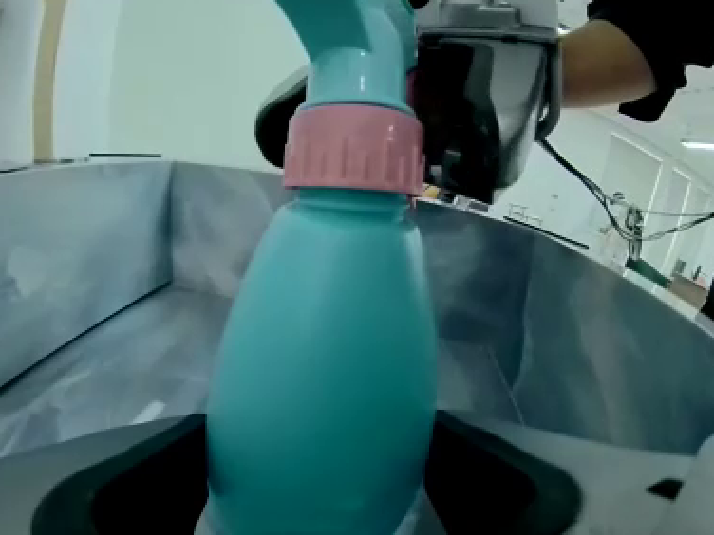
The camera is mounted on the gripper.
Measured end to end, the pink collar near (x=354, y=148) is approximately 32 millimetres.
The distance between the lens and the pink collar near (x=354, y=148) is 58 millimetres.
